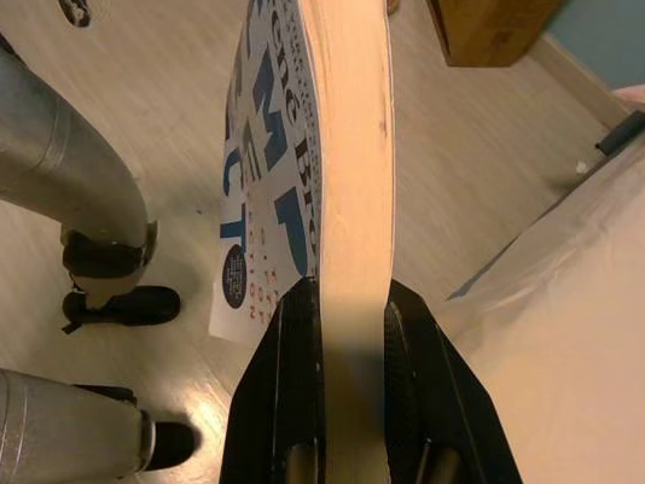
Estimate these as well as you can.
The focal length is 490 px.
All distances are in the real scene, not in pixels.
The distance from point (437, 336) to point (420, 244) is 85.3 centimeters.
Comparing point (352, 28) and point (420, 244), the smaller distance from the camera belongs to point (352, 28).
The range from the camera to point (437, 336) is 7.9 centimeters.
Between point (275, 145) and point (460, 145), the nearer to the camera turns out to be point (275, 145).
Seen from the camera, point (260, 118) lies at a depth of 15.6 centimeters.
Measured from the camera, point (506, 136) is 101.1 centimeters away.
From point (260, 118) to point (275, 145) it is 2.3 centimeters.
The estimated distance from point (506, 136) to point (352, 28) is 101.1 centimeters.
